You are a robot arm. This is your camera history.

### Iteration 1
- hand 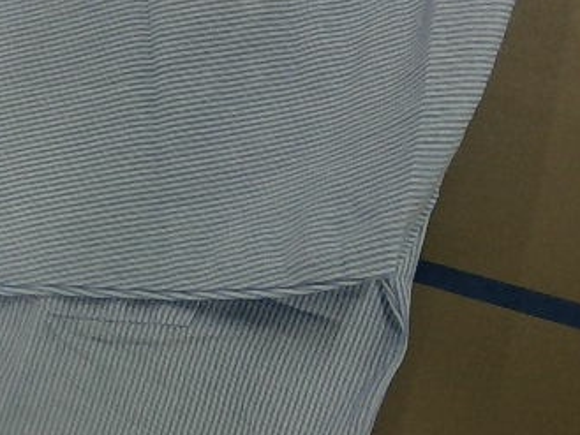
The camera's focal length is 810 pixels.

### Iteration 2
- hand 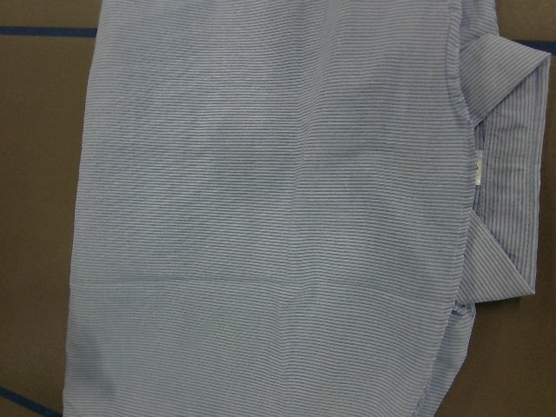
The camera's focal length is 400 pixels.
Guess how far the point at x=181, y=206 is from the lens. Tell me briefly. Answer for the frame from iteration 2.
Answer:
Roughly 34.6 centimetres.
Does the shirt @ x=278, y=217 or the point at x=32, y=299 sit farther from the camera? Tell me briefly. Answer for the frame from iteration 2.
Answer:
Probably the point at x=32, y=299.
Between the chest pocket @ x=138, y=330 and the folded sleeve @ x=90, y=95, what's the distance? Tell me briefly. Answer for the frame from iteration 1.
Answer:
Around 10.0 centimetres.
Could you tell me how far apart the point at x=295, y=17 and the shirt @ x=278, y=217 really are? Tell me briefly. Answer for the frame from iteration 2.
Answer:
Roughly 16.4 centimetres.
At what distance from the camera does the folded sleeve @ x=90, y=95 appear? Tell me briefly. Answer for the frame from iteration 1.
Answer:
I'd estimate 33.9 centimetres.
